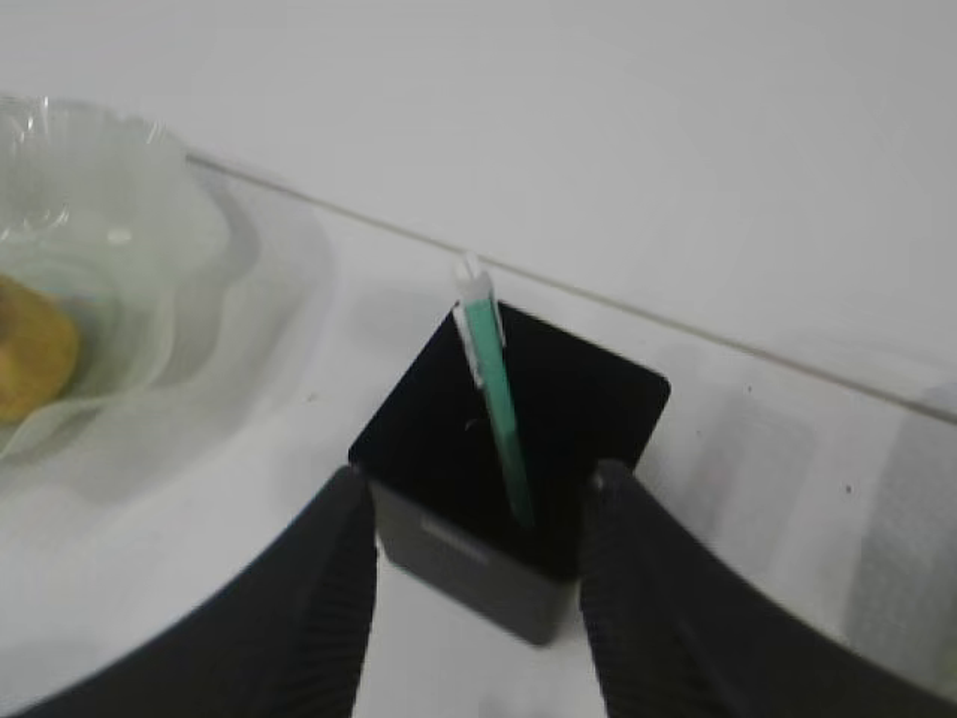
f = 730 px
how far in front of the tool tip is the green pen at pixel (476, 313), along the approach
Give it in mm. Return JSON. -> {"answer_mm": 113}
